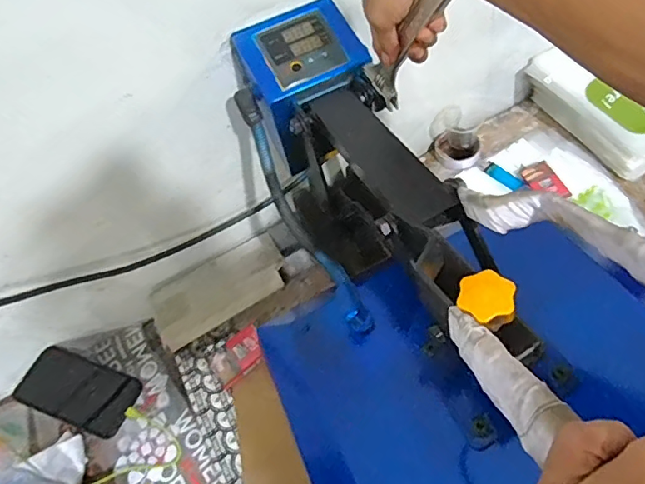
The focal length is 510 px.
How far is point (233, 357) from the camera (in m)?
0.70
